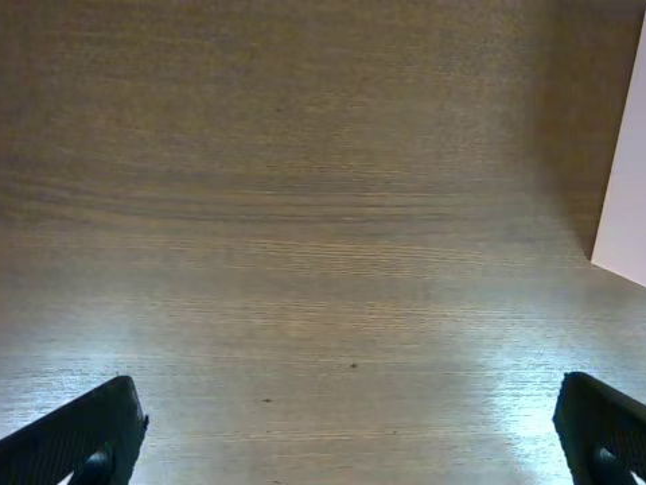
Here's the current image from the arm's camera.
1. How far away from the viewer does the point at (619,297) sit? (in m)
Roughly 0.333m
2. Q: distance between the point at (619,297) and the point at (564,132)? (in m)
Roughly 0.142m
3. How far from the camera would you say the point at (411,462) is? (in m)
Roughly 0.365m
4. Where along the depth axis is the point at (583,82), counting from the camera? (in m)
Roughly 0.297m
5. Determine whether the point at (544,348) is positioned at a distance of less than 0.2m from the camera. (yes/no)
No
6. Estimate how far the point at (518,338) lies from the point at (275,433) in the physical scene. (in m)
Roughly 0.212m
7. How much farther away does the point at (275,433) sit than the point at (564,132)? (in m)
Roughly 0.053m
